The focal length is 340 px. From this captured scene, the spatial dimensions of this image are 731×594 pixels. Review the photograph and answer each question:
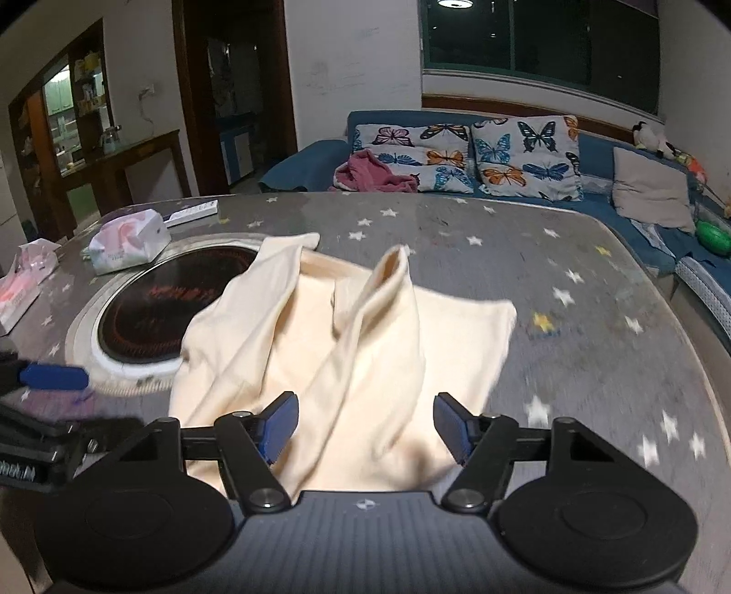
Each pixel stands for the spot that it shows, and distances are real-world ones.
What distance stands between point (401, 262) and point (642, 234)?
1.660 m

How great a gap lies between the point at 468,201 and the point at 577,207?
130.5 centimetres

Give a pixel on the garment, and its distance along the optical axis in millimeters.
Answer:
(347, 338), 207 millimeters

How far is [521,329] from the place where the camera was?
0.920 ft

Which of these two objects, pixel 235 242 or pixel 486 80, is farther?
pixel 486 80

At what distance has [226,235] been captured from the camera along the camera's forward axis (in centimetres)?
47.8

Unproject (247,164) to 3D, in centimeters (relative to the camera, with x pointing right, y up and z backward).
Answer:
(-118.8, 153.9, -307.7)

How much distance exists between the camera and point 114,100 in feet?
5.761

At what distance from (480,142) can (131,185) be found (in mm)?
2509

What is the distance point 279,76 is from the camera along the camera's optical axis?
1.642m

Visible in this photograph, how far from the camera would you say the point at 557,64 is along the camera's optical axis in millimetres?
1718

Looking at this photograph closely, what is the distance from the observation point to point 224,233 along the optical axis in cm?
48.8

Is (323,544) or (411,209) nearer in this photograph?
(323,544)

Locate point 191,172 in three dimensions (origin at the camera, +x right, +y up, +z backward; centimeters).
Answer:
(-128.0, 106.2, -212.3)

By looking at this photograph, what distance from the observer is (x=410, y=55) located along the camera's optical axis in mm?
1477

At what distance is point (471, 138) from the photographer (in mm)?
1560

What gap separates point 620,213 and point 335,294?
1.813 m

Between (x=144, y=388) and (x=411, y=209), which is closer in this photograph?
(x=144, y=388)
